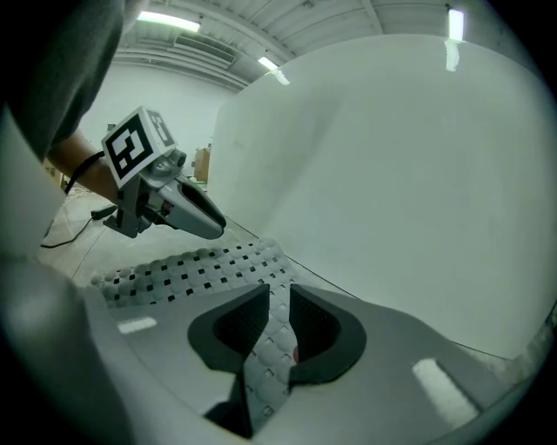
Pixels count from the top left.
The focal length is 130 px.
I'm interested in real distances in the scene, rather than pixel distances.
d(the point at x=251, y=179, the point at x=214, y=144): 40 centimetres.
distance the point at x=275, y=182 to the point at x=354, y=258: 26 centimetres.
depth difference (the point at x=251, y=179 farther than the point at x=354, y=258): 18 centimetres.
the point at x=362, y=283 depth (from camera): 21 centimetres.
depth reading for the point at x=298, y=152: 28 centimetres.
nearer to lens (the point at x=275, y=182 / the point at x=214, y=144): The point at x=275, y=182.
